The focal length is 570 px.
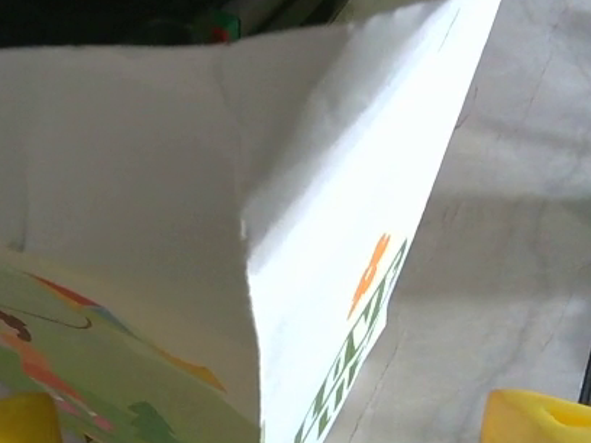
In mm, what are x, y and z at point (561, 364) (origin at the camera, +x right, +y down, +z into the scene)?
(140, 75, 308)

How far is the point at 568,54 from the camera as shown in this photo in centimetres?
45.2

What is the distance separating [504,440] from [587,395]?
0.815ft

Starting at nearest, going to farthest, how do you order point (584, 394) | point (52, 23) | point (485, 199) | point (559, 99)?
point (52, 23)
point (584, 394)
point (485, 199)
point (559, 99)

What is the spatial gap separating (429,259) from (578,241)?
9.5cm

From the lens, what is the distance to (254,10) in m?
0.097

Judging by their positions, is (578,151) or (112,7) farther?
(578,151)

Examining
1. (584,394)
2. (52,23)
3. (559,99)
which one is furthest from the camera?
(559,99)

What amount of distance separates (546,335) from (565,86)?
0.686ft

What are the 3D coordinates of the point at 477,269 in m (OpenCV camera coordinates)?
(0.106, 0.028, 0.338)

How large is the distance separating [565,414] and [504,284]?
26.5 centimetres

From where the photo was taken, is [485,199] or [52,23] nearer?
[52,23]

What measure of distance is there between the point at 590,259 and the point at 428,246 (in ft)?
0.315

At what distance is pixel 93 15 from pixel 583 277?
329 millimetres

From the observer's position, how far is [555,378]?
30.3 centimetres

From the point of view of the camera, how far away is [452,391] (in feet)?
0.973

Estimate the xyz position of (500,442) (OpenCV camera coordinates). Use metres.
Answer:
(0.032, 0.034, 0.090)

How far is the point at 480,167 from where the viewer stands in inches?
15.06

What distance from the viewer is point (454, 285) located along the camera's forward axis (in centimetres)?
33.1

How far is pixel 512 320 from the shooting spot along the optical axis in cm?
32.1

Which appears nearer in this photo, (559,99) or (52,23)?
(52,23)

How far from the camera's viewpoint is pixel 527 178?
1.242ft

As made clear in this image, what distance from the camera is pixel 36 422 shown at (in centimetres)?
8.4
